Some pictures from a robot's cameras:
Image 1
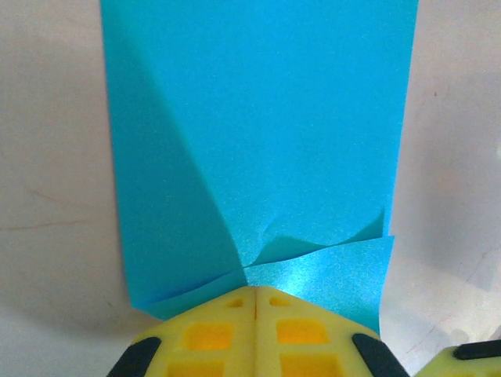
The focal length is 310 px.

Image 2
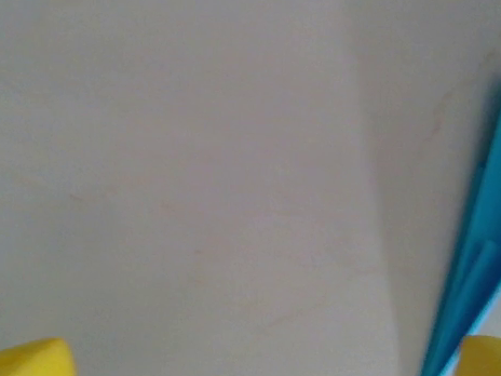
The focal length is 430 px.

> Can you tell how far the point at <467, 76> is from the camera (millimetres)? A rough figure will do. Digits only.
238
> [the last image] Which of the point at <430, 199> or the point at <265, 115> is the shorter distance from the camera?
point at <265, 115>
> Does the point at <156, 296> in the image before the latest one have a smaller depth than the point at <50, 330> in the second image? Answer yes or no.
yes
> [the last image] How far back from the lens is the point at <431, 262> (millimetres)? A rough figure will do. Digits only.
218
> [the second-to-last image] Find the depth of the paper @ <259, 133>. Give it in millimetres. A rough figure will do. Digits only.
83
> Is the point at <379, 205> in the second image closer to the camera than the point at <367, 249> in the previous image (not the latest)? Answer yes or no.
no
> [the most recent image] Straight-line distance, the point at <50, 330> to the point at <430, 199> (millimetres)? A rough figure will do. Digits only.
186
